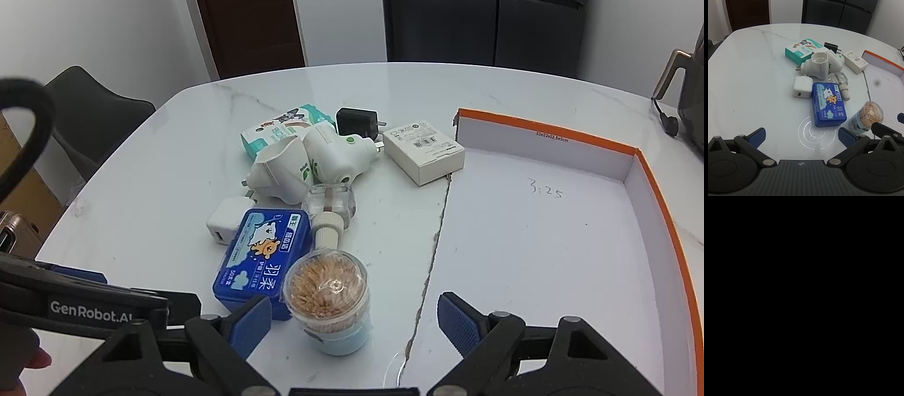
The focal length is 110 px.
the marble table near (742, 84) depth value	24.3 centimeters
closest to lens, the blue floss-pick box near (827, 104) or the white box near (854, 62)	the blue floss-pick box
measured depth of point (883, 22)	82.6 centimeters
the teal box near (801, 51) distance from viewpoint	28.3 centimeters
